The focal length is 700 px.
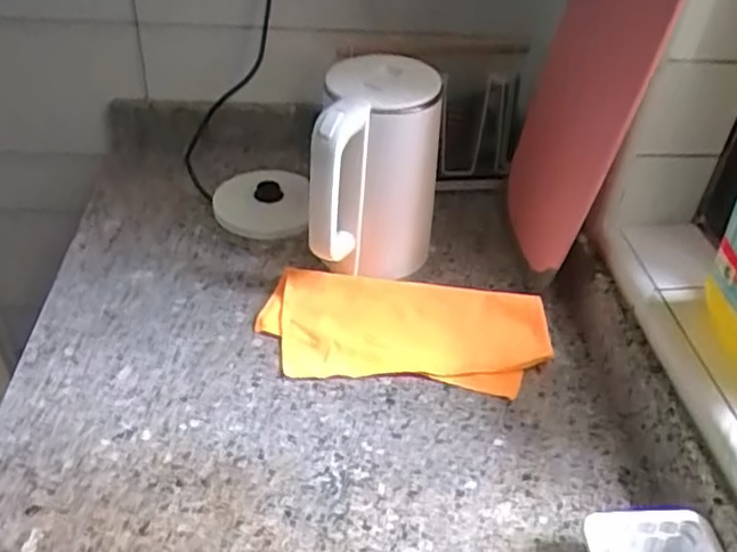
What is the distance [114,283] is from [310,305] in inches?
8.52

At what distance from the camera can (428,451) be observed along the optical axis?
61.2cm

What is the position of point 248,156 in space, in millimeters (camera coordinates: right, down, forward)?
(-164, -162, 946)

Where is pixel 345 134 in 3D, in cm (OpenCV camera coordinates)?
(-2.3, -13.9, 68.0)

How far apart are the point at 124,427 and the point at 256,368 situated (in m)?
0.129

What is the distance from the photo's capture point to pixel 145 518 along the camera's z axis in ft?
1.799

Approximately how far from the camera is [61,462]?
1.907ft

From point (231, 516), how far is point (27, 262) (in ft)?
2.014

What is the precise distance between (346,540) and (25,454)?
281 millimetres

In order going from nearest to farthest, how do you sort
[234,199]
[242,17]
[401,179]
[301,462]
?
[301,462] → [401,179] → [234,199] → [242,17]

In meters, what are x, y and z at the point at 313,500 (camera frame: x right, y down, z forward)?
(-0.045, 0.184, 0.570)

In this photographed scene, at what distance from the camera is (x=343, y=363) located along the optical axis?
2.251 feet

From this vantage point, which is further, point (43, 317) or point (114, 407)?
point (43, 317)

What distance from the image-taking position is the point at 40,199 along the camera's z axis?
95.8 centimetres

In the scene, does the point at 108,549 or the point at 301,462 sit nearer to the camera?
the point at 108,549

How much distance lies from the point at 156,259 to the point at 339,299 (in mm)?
219

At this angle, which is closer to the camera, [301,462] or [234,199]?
[301,462]

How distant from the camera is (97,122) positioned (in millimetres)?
933

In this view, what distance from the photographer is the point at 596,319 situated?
0.713 metres

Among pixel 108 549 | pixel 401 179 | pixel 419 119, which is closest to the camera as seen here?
pixel 108 549

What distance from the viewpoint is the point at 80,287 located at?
29.21 inches

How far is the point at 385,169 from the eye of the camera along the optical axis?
750 mm

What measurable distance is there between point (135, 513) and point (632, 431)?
436 mm
